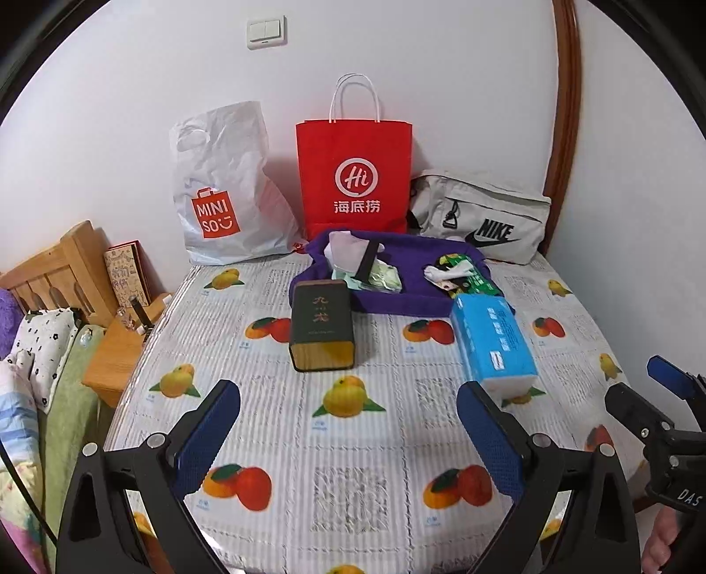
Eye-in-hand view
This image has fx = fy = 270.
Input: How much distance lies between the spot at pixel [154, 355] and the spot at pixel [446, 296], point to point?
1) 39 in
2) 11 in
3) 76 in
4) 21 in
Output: 4) 21 in
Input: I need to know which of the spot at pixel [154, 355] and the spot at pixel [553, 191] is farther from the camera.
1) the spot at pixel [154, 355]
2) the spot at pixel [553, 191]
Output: 2) the spot at pixel [553, 191]
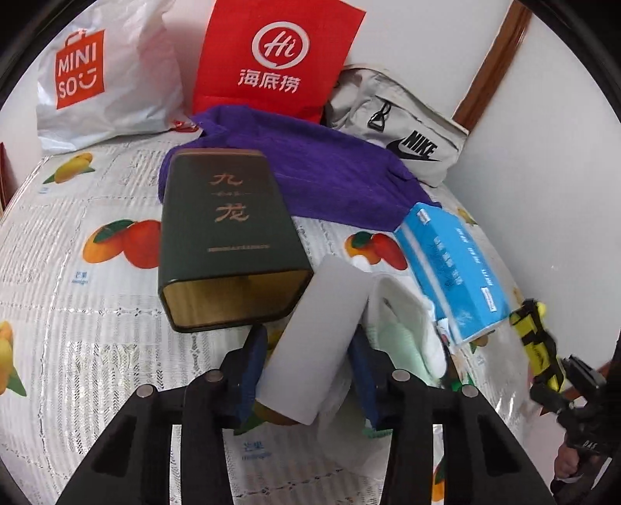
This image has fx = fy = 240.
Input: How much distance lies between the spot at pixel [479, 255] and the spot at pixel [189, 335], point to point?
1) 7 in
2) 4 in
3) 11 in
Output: 3) 11 in
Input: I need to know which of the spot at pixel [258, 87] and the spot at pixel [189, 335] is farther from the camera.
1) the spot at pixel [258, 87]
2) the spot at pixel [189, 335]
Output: 1) the spot at pixel [258, 87]
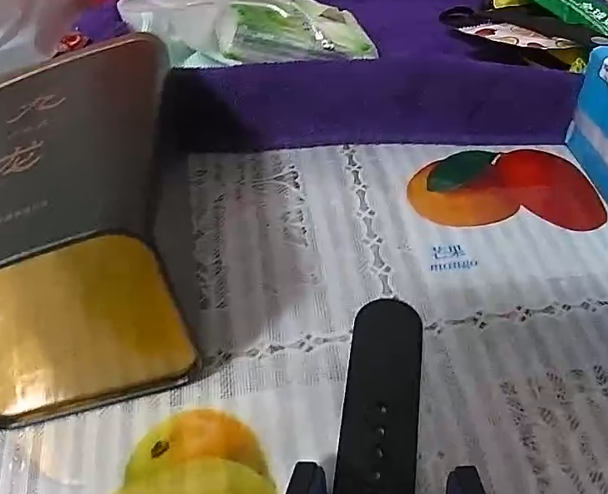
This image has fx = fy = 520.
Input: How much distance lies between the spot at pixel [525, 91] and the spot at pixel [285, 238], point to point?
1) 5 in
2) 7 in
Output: 1) 5 in
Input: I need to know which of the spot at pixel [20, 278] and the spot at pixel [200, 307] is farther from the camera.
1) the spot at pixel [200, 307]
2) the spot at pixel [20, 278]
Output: 1) the spot at pixel [200, 307]
